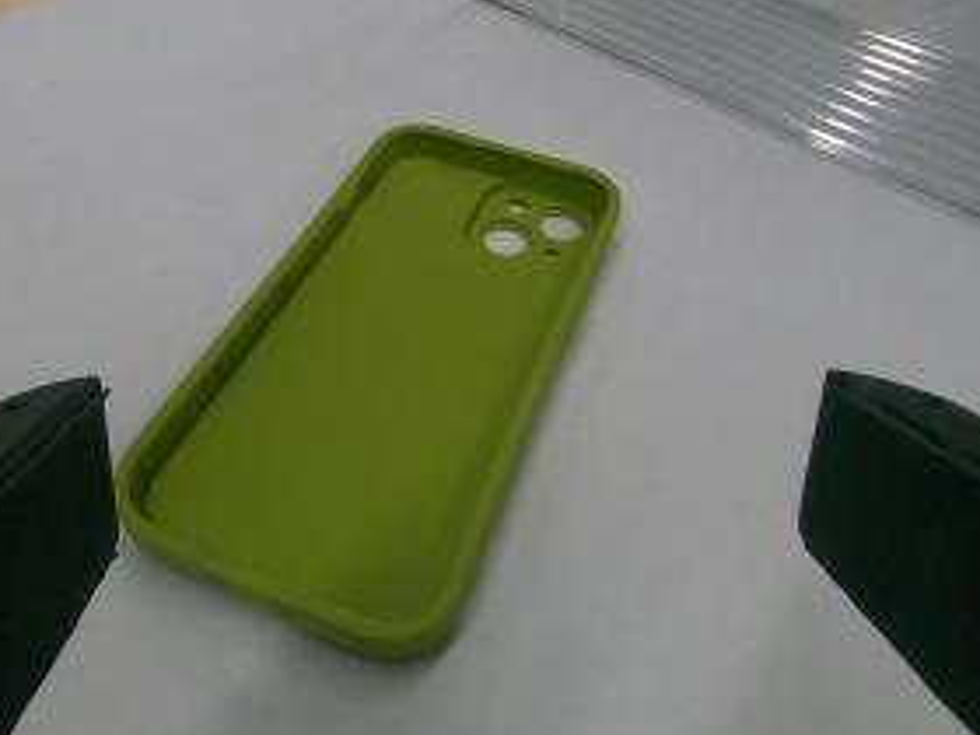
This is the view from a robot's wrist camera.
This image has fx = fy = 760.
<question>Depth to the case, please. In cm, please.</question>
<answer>approximately 18.5 centimeters</answer>
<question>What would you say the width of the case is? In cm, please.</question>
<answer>approximately 7.7 centimeters</answer>
